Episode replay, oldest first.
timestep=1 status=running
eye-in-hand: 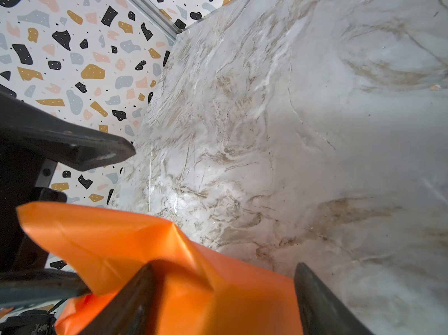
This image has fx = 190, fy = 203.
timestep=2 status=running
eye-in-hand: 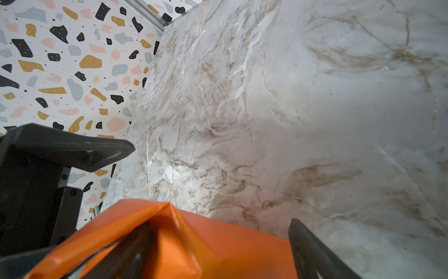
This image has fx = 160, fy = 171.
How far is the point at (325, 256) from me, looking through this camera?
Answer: 6.6 cm
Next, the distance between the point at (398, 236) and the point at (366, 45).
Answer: 15.7 cm
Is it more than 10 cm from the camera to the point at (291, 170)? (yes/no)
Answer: yes
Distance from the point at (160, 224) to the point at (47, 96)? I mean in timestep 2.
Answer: 65.1 cm
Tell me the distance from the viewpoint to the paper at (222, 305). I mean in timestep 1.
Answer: 7.4 cm
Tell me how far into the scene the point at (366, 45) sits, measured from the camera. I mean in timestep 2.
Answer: 15.4 cm
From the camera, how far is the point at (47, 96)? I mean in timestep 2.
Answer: 47.9 cm
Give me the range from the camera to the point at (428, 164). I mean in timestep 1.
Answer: 13.0 cm
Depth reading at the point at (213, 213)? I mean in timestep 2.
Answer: 22.5 cm
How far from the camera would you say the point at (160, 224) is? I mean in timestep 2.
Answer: 9.1 cm
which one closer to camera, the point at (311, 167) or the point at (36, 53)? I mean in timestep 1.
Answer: the point at (311, 167)
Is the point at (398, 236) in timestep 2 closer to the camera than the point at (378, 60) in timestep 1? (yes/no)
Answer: yes
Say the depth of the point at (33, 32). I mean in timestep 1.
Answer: 47.2 cm
